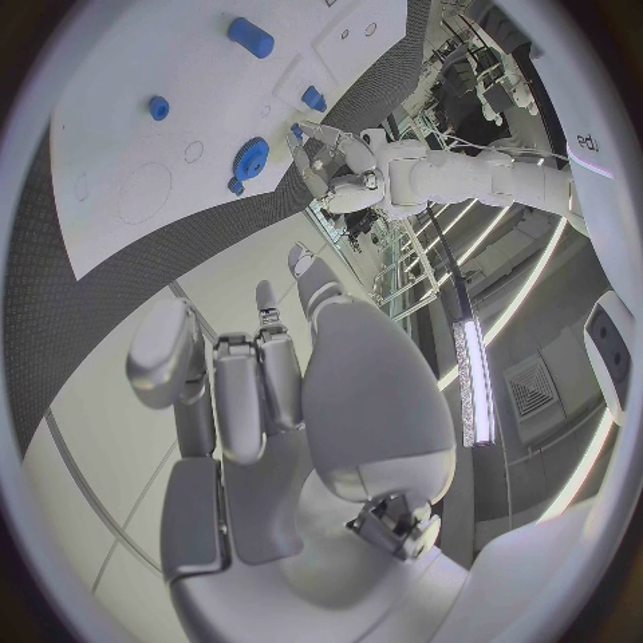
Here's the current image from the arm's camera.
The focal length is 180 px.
Operator: Give me the range from the camera to the spot at pixel (212, 165). Give it in mm.
Robot: 176 mm
Operator: How far does the spot at pixel (173, 454) lie from the point of view of this shot in mm?
Robot: 735 mm
Operator: whats closer to the camera the spot at pixel (200, 256) or the spot at pixel (219, 144)
Robot: the spot at pixel (219, 144)
Operator: Calculate the distance from the spot at pixel (200, 256) to the spot at pixel (173, 454). Give it in mm.
Robot: 1010 mm
Operator: Find the distance between the spot at pixel (245, 221) and the camera. Give it in mm.
Robot: 398 mm
Operator: distance from camera to the spot at pixel (176, 229) in mm?
Robot: 207 mm
Operator: what is distance of the spot at pixel (310, 142) to the camera
Give it in mm.
Robot: 316 mm
Operator: Measure the straight-line distance from the spot at pixel (310, 142) to the spot at pixel (245, 221). Give it in mm.
Robot: 211 mm
